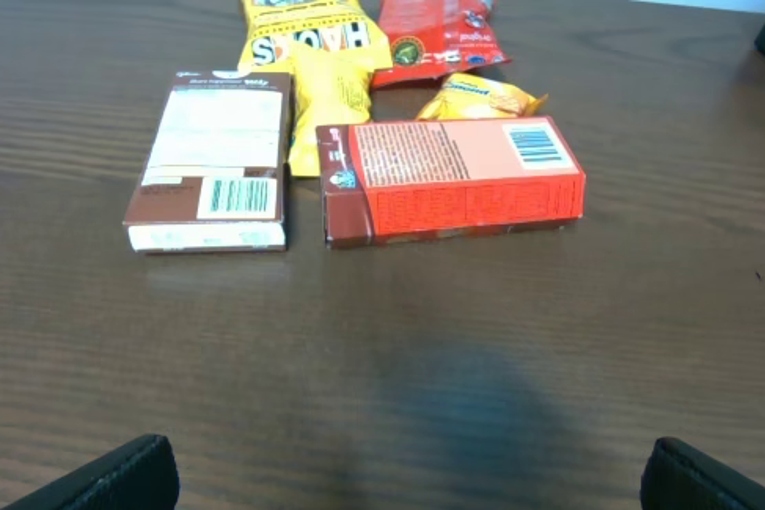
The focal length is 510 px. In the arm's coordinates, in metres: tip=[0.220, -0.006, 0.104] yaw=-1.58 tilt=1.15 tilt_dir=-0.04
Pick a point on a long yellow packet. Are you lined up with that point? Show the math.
Long yellow packet: pixel (327, 24)
Spot straight below the gripper: below the picture
Error right in the picture ≈ -0.053 m
Error up in the picture ≈ 0.358 m
Picture right, in the arm's axes = (cos(yaw), sin(yaw)) = (cos(-1.58), sin(-1.58)) = (-0.009, -1.000)
Picture up, in the arm's axes = (-sin(yaw), cos(yaw)) = (1.000, -0.009)
Move = error right · picture right + error up · picture up = -0.053 · (-0.009, -1.000) + 0.358 · (1.000, -0.009) = (0.358, 0.050) m
Goal = tip + move = (0.220, -0.006) + (0.358, 0.050) = (0.578, 0.044) m
Length of the move = √(0.358² + 0.050²) = 0.361 m
Lined up (within 0.02 m)? 0.361 ≥ 0.02, so no
